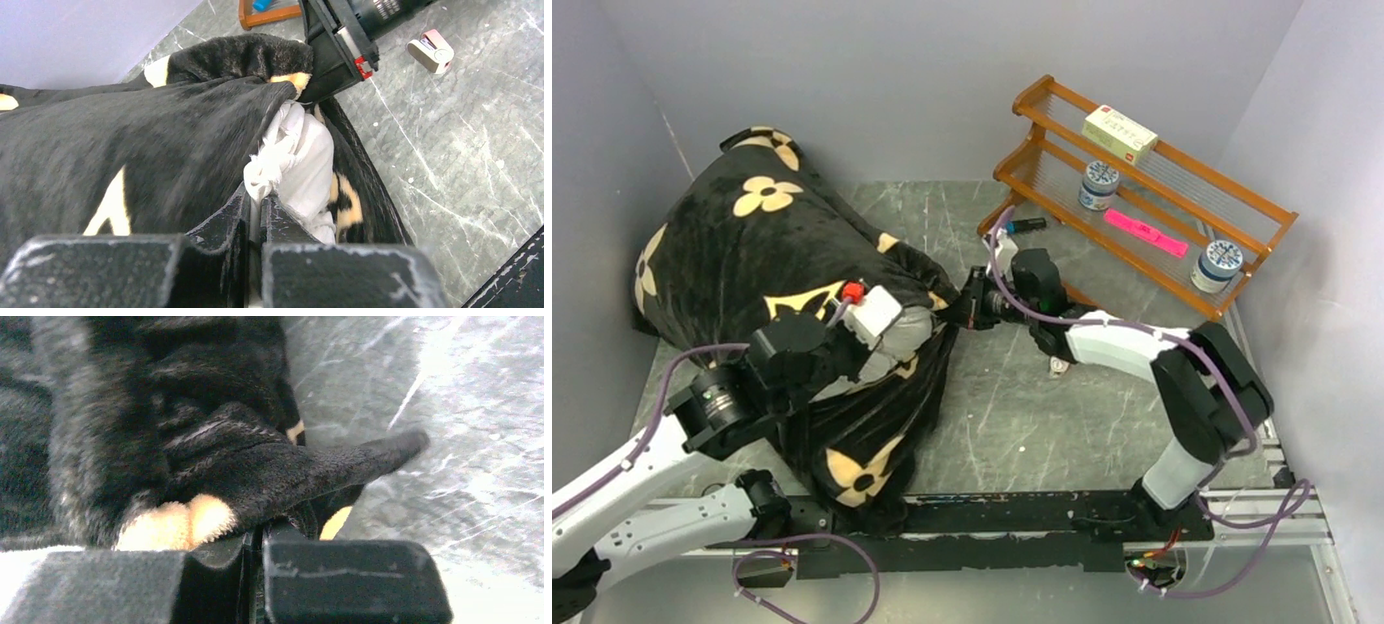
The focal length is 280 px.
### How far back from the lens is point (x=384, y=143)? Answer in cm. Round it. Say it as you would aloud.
forty centimetres

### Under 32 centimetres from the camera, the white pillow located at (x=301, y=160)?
yep

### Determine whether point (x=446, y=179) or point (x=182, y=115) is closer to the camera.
point (x=182, y=115)

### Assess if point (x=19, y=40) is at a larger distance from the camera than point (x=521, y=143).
yep

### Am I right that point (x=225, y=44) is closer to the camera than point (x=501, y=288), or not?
yep

